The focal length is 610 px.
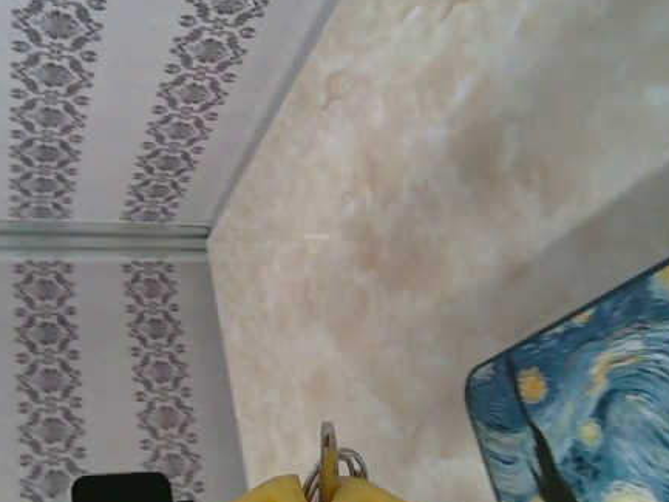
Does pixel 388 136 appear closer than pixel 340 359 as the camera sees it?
Yes

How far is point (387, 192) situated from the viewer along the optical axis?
1.455ft

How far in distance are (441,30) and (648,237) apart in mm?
196

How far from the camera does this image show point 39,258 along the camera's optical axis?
2.526 feet

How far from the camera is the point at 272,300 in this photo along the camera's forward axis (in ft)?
2.044

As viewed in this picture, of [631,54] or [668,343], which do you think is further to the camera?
[631,54]

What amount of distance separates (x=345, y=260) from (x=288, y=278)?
0.112m

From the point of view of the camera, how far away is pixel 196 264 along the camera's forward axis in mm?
863

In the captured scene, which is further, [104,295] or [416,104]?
[104,295]

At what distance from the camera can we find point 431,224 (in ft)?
1.307

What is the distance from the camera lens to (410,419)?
41.6 cm

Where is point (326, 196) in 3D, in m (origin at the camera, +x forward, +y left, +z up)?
(0.524, 0.007, 0.046)

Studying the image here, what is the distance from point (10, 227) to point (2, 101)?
22.2 cm

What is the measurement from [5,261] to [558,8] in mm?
699

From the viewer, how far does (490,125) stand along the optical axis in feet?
1.160

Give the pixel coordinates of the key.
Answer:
(326, 453)

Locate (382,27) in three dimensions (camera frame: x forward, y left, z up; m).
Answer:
(0.452, -0.035, 0.163)

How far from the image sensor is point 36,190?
71.0 cm
